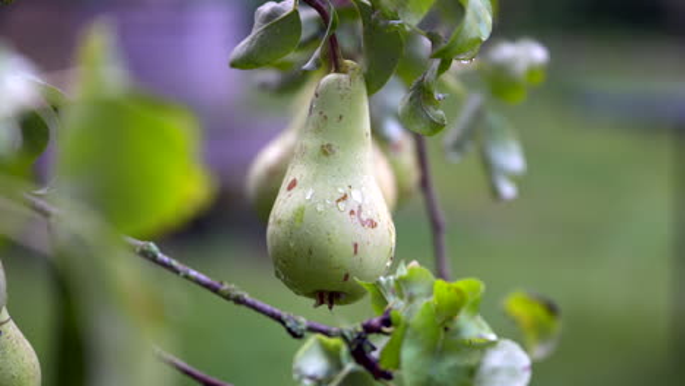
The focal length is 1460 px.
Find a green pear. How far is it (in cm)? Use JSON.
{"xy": [331, 199], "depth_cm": 64.1}
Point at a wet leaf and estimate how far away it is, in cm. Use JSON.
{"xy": [129, 152], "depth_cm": 45.7}
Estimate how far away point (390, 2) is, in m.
0.621
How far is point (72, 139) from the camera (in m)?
0.453
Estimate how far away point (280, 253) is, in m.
0.644
